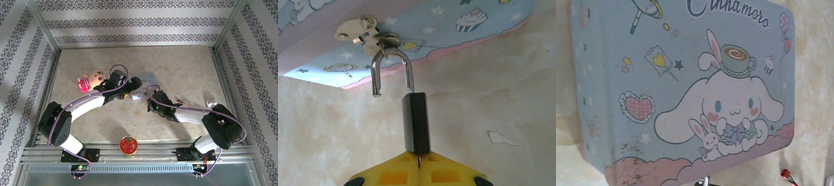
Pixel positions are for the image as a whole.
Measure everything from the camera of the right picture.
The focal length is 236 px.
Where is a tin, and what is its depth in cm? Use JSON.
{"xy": [683, 77], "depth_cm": 14.1}
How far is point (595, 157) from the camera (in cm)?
14.4
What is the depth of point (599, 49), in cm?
11.1
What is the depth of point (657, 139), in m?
0.13
